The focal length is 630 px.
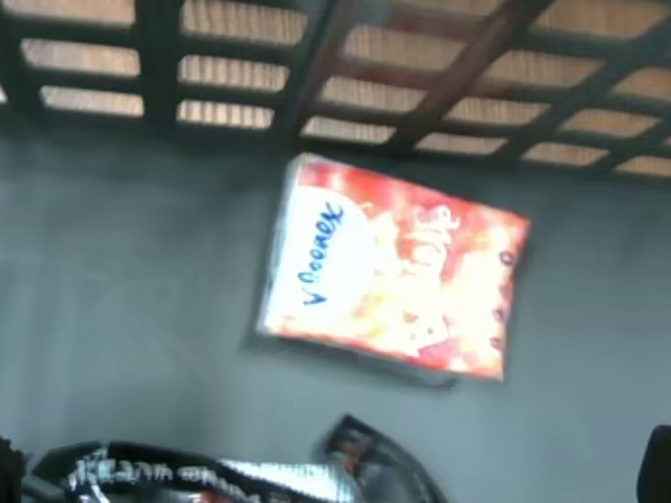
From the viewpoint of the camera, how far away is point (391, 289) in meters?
0.177

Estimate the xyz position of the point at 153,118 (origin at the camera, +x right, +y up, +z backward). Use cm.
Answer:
(-5.3, 3.8, -18.0)

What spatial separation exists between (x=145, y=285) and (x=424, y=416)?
0.325ft

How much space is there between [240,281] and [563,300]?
0.115m

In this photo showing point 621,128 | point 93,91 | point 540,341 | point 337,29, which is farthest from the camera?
point 540,341

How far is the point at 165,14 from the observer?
0.436ft

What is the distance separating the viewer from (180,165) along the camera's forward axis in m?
0.197

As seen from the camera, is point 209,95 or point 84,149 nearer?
point 209,95

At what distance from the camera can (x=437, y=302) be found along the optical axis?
0.589 ft

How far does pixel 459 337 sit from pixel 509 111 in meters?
0.065

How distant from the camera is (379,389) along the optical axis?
0.205 m

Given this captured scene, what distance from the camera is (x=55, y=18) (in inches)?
5.27

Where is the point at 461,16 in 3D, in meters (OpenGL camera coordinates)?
(0.027, 0.050, -0.133)

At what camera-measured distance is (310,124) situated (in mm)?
183

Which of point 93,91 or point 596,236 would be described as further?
point 596,236

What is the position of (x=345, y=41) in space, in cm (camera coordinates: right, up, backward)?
(0.2, 4.8, -14.2)

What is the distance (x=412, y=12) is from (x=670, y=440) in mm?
93

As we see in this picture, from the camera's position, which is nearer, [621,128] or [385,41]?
[385,41]

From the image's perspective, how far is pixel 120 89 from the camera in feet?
0.540

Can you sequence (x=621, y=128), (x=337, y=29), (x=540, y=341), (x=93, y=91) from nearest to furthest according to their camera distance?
(x=337, y=29) < (x=93, y=91) < (x=621, y=128) < (x=540, y=341)

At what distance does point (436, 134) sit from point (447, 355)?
65mm

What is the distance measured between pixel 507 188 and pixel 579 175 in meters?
0.025

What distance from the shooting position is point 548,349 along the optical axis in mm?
222
